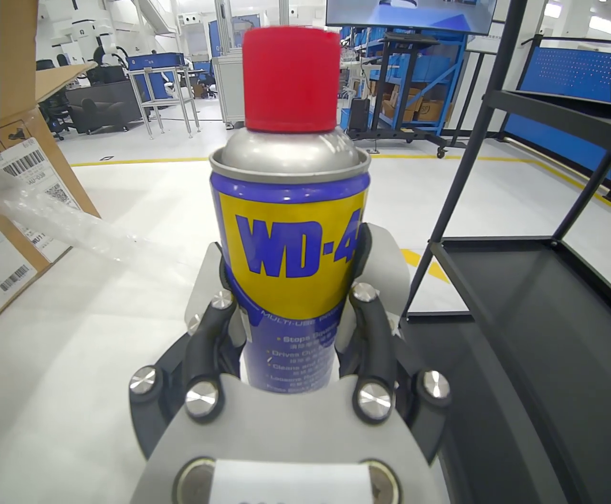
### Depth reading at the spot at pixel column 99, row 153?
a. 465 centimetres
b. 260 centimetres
b. 260 centimetres

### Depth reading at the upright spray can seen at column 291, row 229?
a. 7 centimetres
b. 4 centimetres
a. 7 centimetres

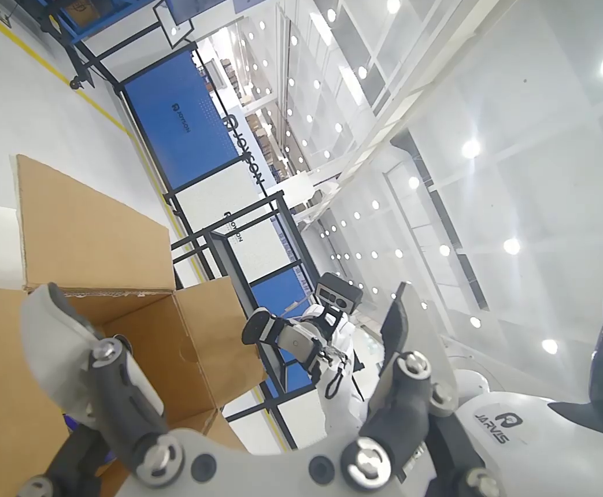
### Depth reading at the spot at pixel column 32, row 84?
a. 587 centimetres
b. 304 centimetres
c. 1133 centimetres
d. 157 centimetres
d. 157 centimetres

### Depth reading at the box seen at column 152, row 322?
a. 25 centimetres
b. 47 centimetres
b. 47 centimetres

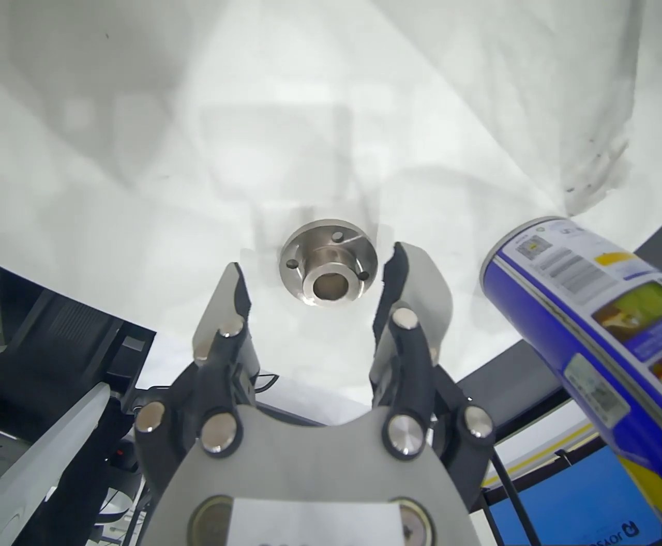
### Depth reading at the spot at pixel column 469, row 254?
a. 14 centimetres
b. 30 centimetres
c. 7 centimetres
a. 14 centimetres

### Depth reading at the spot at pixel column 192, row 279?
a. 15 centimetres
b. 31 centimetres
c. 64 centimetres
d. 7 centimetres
a. 15 centimetres

